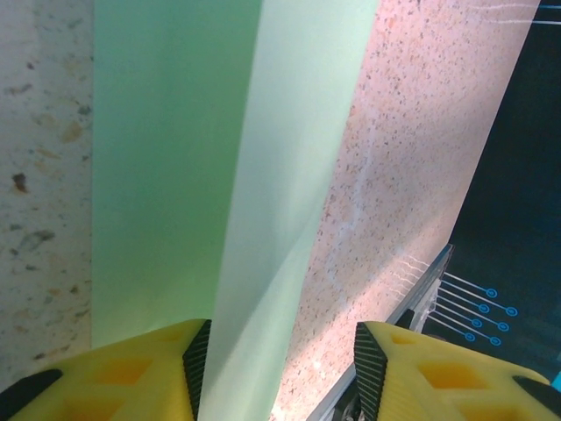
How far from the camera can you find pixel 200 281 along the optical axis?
105 millimetres

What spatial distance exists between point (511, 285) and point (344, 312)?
489 millimetres

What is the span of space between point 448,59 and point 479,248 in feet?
1.539

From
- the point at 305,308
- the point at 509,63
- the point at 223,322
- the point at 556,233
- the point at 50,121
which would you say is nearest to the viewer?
the point at 50,121

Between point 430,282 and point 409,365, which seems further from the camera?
point 430,282

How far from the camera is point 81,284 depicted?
0.250 feet

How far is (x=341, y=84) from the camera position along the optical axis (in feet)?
0.412

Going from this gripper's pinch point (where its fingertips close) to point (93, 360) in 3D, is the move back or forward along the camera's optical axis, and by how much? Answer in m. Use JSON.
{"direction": "back", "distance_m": 0.026}

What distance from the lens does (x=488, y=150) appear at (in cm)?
53.4

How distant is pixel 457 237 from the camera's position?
605 mm

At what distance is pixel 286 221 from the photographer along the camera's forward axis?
0.410ft

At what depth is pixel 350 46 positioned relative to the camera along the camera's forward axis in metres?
0.122

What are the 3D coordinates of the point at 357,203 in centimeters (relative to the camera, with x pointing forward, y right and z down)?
(18.7, 4.2, -0.3)

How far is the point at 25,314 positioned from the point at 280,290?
0.089 m

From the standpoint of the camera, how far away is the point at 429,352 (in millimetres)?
71

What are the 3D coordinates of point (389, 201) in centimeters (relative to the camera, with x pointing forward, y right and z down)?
(23.1, 7.4, -0.6)

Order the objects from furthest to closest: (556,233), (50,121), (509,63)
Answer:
(556,233), (509,63), (50,121)

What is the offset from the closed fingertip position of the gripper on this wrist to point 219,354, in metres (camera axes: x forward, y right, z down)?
(0.004, -0.019, 0.007)

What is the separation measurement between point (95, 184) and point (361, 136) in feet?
0.402

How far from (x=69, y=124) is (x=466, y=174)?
19.59 inches

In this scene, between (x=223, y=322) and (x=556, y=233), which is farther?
(x=556, y=233)

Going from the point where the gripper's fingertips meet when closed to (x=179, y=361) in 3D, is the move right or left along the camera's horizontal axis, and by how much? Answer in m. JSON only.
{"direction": "left", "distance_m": 0.021}

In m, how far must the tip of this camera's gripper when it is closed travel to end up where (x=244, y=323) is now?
0.026

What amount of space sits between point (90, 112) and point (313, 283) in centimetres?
14.0

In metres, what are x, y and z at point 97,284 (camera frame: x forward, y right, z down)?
(0.080, -0.043, 0.018)

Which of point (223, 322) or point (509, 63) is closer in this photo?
point (223, 322)

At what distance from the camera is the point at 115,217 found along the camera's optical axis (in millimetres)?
77
